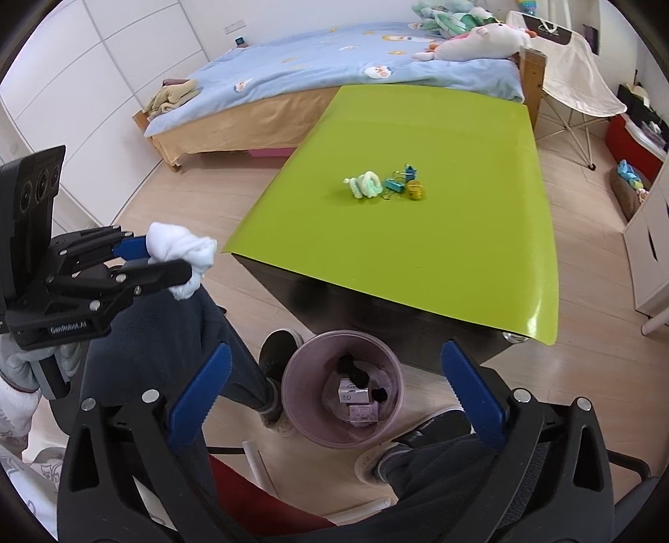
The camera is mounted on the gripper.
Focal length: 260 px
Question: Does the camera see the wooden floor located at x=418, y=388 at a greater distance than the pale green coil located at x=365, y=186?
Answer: Yes.

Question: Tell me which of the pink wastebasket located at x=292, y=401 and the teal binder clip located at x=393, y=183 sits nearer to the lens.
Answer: teal binder clip

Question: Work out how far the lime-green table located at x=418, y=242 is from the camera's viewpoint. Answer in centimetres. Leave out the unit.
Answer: 29.1

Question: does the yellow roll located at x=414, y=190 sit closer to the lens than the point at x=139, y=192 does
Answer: Yes.

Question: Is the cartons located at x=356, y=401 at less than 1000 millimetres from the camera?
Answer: Yes.

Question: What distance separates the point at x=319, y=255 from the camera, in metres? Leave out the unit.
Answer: 0.314

